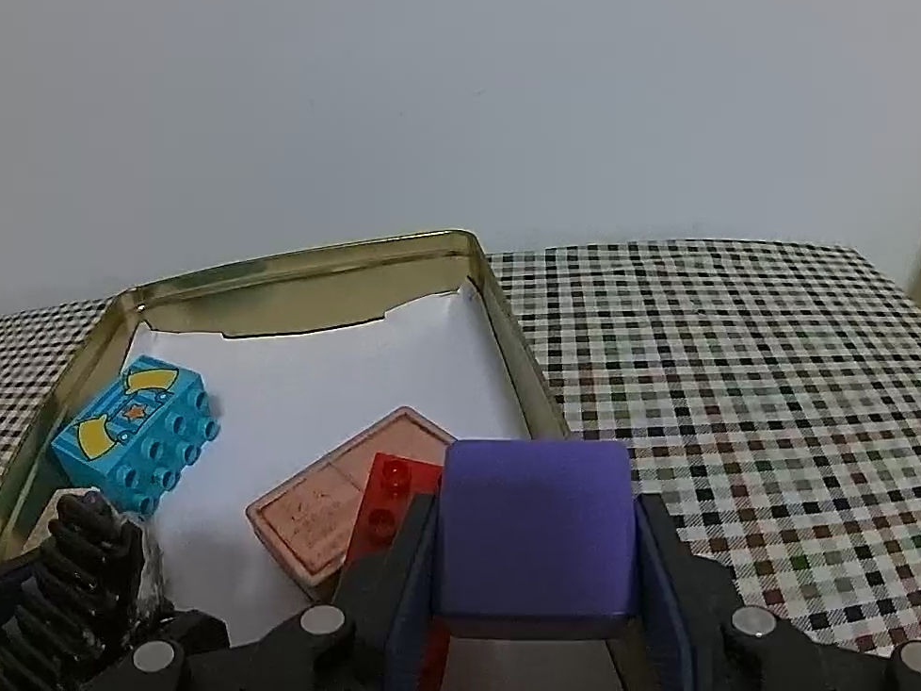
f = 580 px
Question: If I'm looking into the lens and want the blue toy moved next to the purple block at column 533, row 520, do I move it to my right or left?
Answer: Left

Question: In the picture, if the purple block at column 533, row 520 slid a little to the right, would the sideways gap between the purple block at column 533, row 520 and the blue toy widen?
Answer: Yes

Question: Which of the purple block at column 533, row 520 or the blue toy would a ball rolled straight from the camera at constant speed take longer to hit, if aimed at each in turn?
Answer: The blue toy

